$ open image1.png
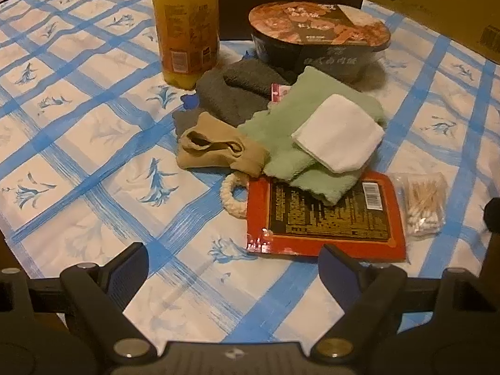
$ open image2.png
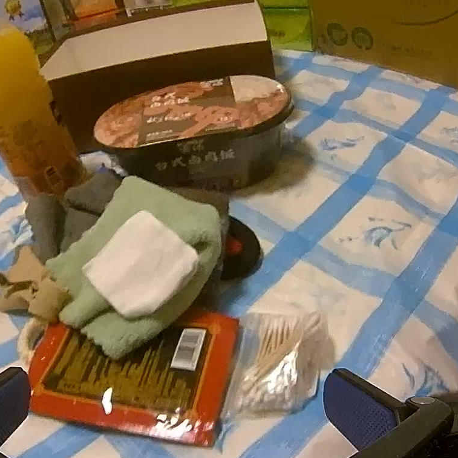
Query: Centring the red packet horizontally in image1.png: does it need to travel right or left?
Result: Left
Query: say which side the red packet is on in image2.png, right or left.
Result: Left
